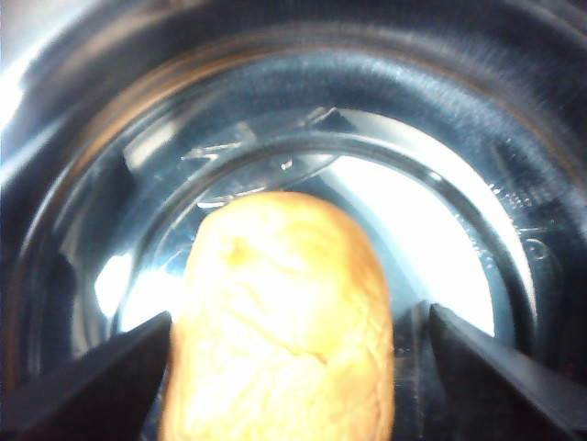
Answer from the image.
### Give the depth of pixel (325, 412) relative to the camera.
0.085 meters

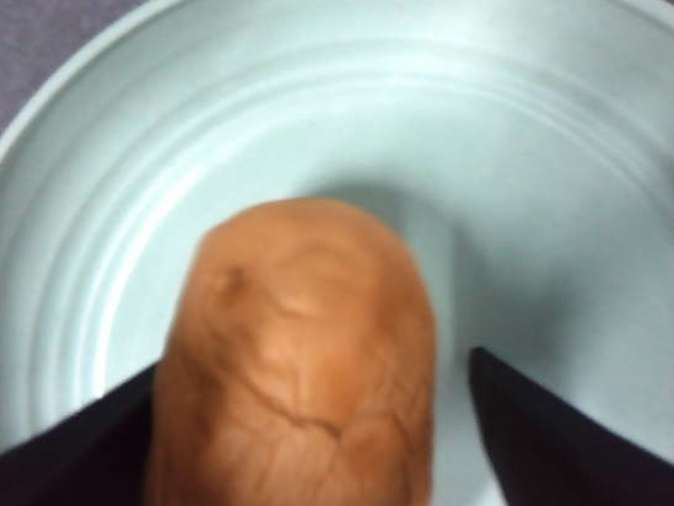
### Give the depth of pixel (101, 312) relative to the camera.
0.136 meters

